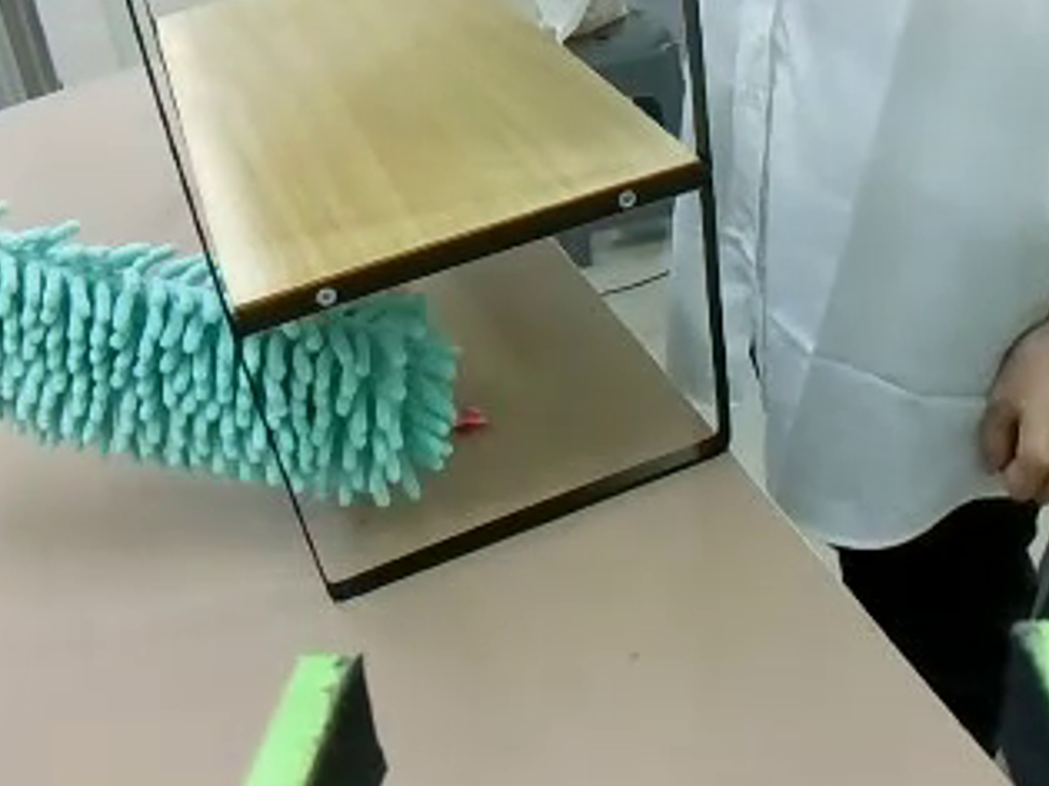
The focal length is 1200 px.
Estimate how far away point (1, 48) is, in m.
2.180
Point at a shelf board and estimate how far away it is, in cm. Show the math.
Position in the image: (384, 128)
Opposite edges: (194, 179), (571, 56)
Size in pixels = sqrt((571 - 194)^2 + (179 - 56)^2) = 397 px
Physical size: about 19.6 cm
Depth = focal length * physical size / size in pixels = 1200 * 19.6 / 397 = 59.2 cm
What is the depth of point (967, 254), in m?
0.638
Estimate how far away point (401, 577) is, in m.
0.537
